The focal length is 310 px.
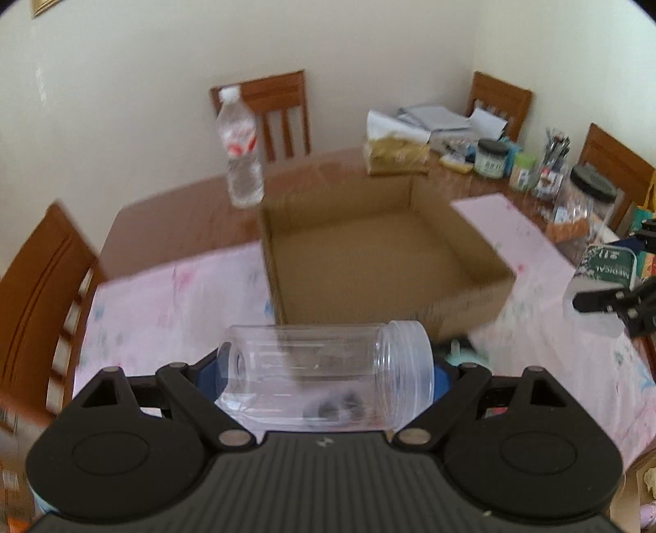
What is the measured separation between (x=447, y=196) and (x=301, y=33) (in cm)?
98.1

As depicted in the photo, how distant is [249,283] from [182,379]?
1.053 feet

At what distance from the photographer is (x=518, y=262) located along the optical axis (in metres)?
0.395

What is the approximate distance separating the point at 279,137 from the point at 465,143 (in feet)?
2.597

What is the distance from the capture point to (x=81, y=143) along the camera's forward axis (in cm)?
90.3

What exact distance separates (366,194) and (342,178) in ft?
0.547

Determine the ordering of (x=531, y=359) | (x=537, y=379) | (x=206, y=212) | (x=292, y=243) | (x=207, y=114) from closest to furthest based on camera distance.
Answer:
(x=537, y=379), (x=531, y=359), (x=292, y=243), (x=206, y=212), (x=207, y=114)

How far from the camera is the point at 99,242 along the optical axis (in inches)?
48.27

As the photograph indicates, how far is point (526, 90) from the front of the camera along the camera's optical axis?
36.09 inches

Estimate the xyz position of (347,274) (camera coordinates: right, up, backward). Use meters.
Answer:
(0.029, 0.002, -0.384)

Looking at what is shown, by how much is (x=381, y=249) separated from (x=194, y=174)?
111.2cm

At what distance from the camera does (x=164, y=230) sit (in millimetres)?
513

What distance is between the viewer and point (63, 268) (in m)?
0.412

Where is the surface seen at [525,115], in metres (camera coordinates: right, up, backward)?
(0.887, 0.709, -0.994)

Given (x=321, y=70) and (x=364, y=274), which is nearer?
(x=364, y=274)

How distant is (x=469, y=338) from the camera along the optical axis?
31.7 cm

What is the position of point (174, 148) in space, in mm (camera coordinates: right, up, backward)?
(-639, 541, -1105)

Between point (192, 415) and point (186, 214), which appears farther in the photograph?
point (186, 214)

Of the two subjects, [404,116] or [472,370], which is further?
[404,116]

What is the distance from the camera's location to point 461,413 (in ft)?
0.218

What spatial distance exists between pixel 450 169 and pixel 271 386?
25.25 inches

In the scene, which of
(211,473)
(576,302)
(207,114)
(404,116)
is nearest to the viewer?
(211,473)

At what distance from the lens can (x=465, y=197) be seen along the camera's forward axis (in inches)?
20.73
